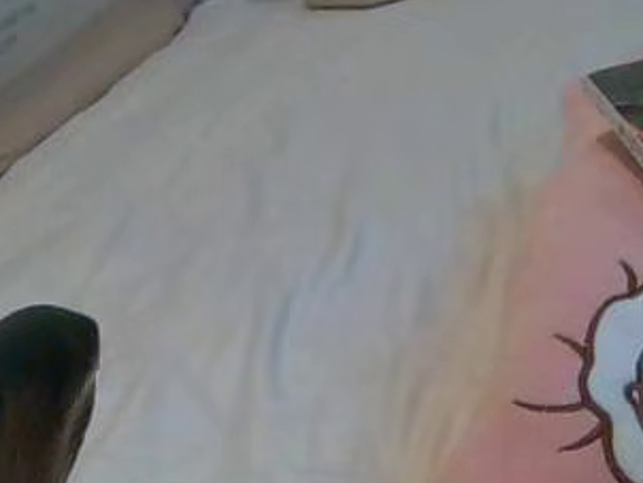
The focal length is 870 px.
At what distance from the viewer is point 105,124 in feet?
3.289

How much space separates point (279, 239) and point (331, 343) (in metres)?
0.153

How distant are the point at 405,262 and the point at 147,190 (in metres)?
0.315

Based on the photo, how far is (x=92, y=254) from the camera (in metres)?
0.709

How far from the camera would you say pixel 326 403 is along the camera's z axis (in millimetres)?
470

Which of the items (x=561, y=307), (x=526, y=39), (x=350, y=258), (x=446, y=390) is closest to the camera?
(x=561, y=307)

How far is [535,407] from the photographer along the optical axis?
269 millimetres

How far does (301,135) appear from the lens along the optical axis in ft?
2.713

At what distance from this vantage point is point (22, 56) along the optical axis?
1.069 metres

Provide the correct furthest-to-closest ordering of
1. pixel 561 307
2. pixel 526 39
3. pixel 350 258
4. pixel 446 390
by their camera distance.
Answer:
pixel 526 39 → pixel 350 258 → pixel 446 390 → pixel 561 307

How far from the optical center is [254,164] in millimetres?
792

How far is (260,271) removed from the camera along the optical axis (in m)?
0.617

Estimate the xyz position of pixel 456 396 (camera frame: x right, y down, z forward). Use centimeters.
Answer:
(6.9, 8.0, 44.7)

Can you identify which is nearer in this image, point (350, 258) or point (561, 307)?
point (561, 307)

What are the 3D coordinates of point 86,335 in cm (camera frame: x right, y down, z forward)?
(-2.8, 1.1, 10.1)

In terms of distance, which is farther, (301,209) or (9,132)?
(9,132)

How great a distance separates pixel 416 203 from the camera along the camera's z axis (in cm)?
65.1

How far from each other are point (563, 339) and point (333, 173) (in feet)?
1.521

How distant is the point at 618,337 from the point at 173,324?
14.26 inches

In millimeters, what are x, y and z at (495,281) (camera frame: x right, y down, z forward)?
(105, 25, 534)

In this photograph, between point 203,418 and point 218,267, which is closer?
point 203,418

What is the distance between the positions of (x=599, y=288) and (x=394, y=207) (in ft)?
1.202

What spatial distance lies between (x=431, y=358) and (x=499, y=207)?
0.173m
